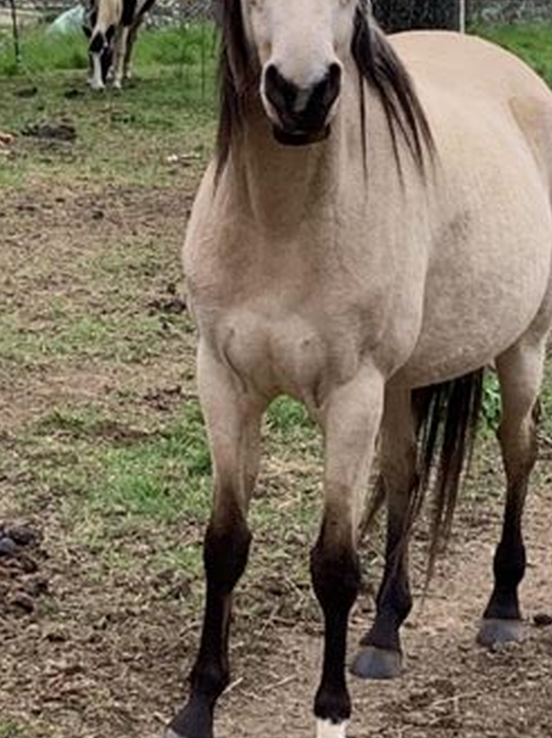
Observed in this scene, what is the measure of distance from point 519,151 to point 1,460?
2.04 meters

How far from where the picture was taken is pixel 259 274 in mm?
3029

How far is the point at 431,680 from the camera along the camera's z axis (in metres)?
3.74

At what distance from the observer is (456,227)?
11.4 feet

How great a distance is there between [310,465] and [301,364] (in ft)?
6.94

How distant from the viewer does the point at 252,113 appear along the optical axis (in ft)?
9.72

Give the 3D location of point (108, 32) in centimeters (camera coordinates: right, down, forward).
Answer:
(-166, -334, 1483)

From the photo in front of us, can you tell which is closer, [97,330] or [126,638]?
[126,638]

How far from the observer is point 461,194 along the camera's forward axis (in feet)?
11.5

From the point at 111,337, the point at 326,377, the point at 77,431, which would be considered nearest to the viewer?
the point at 326,377

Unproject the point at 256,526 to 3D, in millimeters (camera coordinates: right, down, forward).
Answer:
(-57, 470, 4564)

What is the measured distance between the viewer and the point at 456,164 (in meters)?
3.55

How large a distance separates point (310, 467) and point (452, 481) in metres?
1.05

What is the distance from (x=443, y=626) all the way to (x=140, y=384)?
215cm

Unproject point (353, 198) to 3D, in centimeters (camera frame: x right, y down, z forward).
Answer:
(16, -35, 305)

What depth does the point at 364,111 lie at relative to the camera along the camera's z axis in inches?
123

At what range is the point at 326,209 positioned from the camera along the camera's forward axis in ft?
9.88

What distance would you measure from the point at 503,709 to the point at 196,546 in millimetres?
1165

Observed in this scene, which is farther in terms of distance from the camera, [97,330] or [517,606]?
[97,330]

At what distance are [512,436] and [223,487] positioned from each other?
4.03ft

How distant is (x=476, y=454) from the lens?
5447 mm

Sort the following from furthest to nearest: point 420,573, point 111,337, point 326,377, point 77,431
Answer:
point 111,337 → point 77,431 → point 420,573 → point 326,377

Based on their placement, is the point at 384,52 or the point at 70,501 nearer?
the point at 384,52
